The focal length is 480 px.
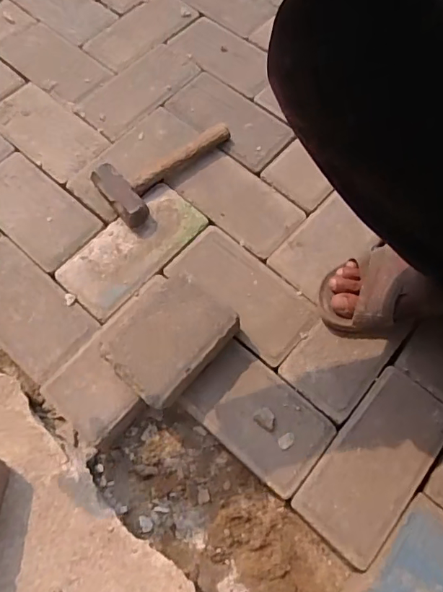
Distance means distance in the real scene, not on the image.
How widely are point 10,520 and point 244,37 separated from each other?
793 mm

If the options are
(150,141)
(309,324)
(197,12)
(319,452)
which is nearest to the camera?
(319,452)

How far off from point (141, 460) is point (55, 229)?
1.095 feet

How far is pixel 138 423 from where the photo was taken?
659 mm

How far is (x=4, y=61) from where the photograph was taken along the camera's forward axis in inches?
31.65

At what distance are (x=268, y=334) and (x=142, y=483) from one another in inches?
9.36

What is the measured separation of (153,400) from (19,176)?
41.2cm

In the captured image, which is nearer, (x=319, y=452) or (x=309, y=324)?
(x=319, y=452)

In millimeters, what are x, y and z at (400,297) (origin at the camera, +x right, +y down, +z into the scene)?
(224, 0, 590)

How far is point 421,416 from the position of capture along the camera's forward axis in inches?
23.31

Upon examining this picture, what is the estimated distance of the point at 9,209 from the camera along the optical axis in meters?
0.713

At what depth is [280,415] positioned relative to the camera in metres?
0.596

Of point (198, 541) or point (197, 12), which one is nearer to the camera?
point (198, 541)

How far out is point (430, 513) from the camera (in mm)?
557

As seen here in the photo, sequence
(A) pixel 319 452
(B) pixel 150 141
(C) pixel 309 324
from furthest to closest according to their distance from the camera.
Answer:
1. (B) pixel 150 141
2. (C) pixel 309 324
3. (A) pixel 319 452

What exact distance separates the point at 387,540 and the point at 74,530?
0.340 meters

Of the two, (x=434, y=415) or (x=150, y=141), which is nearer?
(x=434, y=415)

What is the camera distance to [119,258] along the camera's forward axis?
0.677 meters

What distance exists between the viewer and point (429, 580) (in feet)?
1.735

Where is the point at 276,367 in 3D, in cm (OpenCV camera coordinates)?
(7.2, 8.9, 62.6)

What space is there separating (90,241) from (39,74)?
32.9cm

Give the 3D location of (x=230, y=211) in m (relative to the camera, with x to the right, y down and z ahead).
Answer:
(0.014, -0.125, 0.700)

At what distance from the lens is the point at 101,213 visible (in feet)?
2.291
